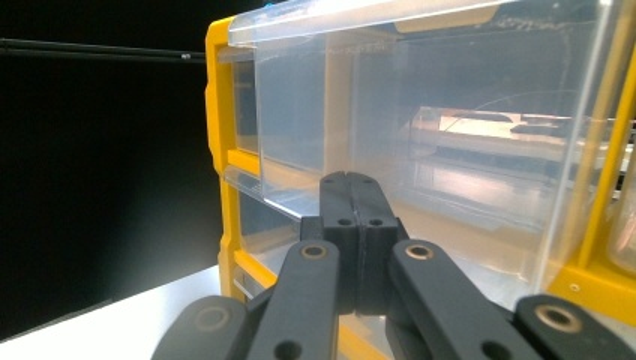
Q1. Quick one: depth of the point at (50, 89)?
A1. From the viewpoint of this photo, the point at (50, 89) is 34.8 in away.

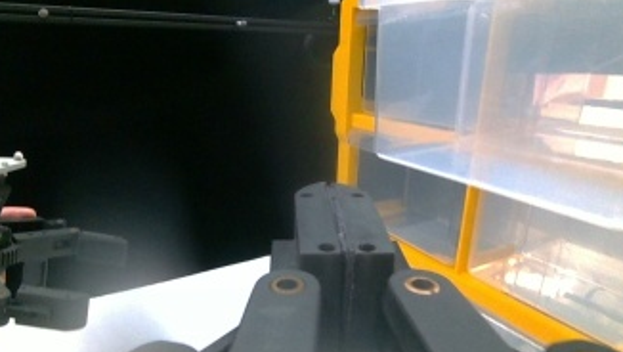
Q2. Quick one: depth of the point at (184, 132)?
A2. From the viewpoint of this photo, the point at (184, 132) is 47.2 in away.

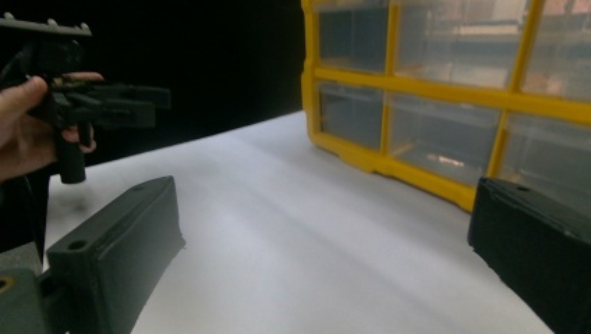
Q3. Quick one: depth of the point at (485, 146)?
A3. From the viewpoint of this photo, the point at (485, 146) is 10.7 in away.

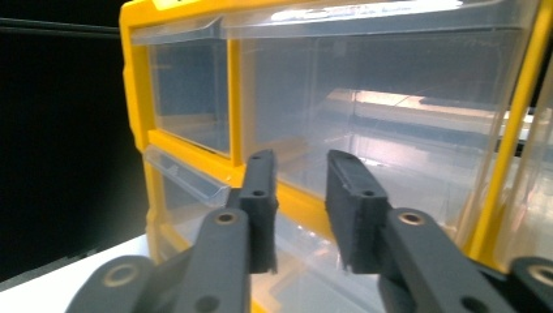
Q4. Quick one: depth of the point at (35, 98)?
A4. From the viewpoint of this photo, the point at (35, 98) is 34.8 in away.

